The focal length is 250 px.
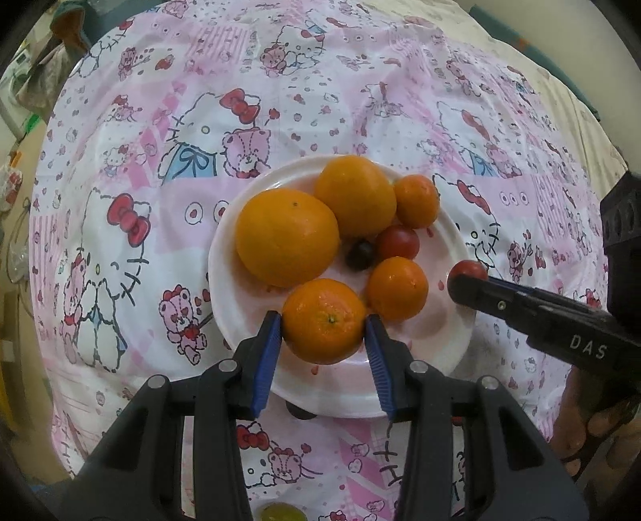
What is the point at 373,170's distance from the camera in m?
0.159

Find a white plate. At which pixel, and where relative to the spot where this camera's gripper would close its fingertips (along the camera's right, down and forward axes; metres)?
[347,390], offset (0.016, 0.046, 0.003)

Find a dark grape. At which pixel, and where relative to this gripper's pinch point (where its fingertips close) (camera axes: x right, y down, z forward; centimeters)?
[359, 253], offset (2.7, -3.7, 4.5)

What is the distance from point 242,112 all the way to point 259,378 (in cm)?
23.2

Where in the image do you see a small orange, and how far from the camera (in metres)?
(323, 320), 0.109 metres

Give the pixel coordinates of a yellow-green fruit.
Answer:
(280, 512)

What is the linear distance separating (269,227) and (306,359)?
0.236ft

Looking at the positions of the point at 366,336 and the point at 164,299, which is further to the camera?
the point at 164,299

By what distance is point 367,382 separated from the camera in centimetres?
14.2

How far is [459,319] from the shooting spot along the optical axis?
0.164 meters

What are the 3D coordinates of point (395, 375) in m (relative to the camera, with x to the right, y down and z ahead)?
(0.025, 0.041, 0.075)

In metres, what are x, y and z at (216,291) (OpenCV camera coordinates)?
(-0.062, 0.020, 0.135)

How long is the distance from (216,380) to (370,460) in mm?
149

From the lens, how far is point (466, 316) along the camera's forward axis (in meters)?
0.163

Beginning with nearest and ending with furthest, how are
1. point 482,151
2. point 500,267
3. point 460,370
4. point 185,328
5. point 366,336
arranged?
point 366,336, point 185,328, point 460,370, point 500,267, point 482,151

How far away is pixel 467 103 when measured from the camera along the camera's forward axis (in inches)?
11.42

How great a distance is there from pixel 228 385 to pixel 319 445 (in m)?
0.114

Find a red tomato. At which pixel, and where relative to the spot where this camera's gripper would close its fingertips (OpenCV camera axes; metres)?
(397,242), offset (0.056, -0.046, 0.045)

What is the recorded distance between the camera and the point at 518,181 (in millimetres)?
242

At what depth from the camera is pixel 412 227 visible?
0.600 feet

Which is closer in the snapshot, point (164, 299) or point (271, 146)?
point (164, 299)

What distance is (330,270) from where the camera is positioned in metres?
0.184
